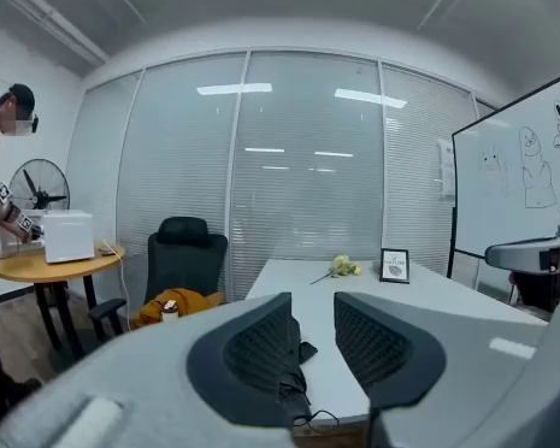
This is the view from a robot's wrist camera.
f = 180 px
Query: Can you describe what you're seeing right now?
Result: My gripper is over a white table with a flower and a framed picture on it, in an office with glass partitions, a black chair, a whiteboard with drawings, and a person by a round table on the left.
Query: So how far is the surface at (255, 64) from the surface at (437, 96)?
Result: Roughly 65.5in.
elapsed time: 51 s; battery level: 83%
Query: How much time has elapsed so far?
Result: 51 seconds have elapsed.
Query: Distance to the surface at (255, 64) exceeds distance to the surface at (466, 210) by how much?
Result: Roughly 12.2in.
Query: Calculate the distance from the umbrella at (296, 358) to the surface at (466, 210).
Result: Roughly 55.2in.
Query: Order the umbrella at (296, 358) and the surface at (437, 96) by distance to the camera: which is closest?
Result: The umbrella at (296, 358).
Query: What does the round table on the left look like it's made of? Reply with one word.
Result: Wood
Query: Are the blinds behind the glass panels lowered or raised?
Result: Lowered
